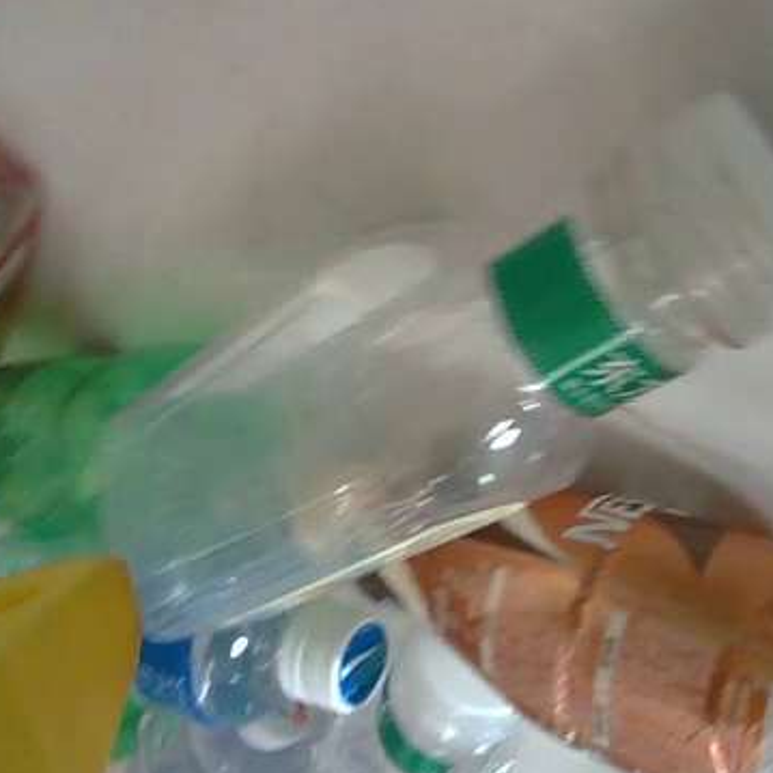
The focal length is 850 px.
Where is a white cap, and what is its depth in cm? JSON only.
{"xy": [332, 647], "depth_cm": 25.1}
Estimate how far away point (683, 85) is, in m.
0.16
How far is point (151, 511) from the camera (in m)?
0.18
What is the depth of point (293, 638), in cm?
25.6
